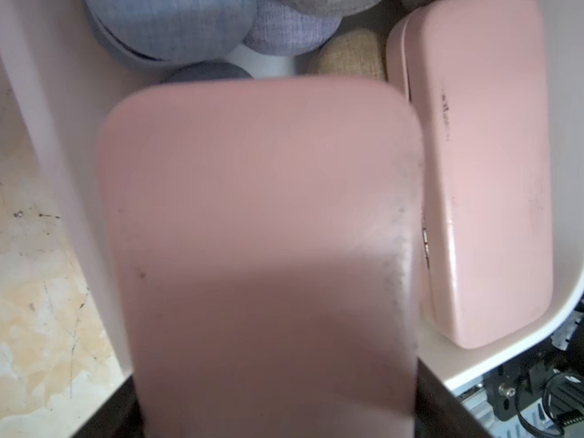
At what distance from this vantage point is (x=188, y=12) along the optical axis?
0.10 m

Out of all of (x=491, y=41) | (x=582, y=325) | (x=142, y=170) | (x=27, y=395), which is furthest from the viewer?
(x=582, y=325)

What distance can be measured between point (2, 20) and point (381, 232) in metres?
0.12

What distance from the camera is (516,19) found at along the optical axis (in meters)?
0.14

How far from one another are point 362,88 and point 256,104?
0.077 feet

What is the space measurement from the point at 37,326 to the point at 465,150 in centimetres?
23.7

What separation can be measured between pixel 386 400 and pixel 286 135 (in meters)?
0.06

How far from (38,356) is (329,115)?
0.659 ft

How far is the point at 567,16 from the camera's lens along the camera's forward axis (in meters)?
0.16

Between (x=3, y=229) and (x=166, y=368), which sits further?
(x=3, y=229)

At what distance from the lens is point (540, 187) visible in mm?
162

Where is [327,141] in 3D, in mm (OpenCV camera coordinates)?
(8, -16, 63)

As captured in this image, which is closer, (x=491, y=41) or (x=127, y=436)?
(x=127, y=436)

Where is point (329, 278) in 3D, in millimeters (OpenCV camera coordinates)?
(8, 12, 69)

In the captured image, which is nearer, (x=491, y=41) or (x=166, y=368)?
(x=166, y=368)

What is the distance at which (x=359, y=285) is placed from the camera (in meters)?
0.07

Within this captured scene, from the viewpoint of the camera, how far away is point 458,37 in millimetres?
130

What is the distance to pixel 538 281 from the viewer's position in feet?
0.58

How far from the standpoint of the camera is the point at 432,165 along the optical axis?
0.15 meters

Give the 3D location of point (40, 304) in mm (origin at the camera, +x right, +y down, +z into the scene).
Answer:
(-136, 43, 156)

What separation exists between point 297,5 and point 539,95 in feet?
0.42

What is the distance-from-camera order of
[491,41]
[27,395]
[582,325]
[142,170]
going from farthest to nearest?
[582,325], [27,395], [491,41], [142,170]

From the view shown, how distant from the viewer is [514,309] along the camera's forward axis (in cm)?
17.5
